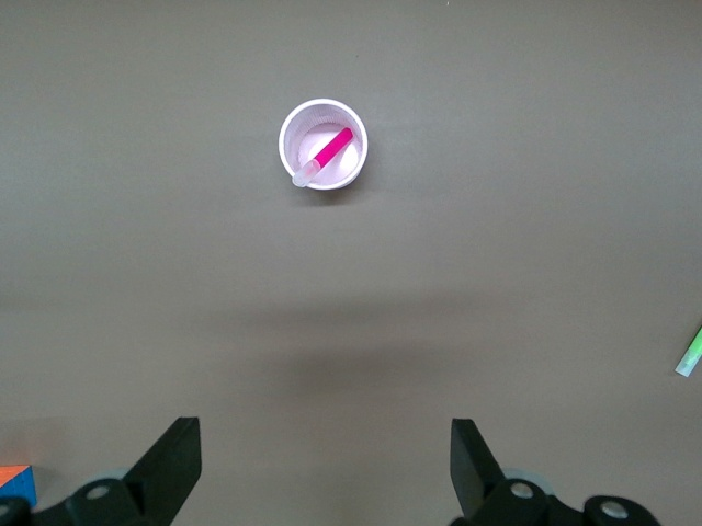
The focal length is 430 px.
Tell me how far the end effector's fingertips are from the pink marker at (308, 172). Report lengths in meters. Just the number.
0.306
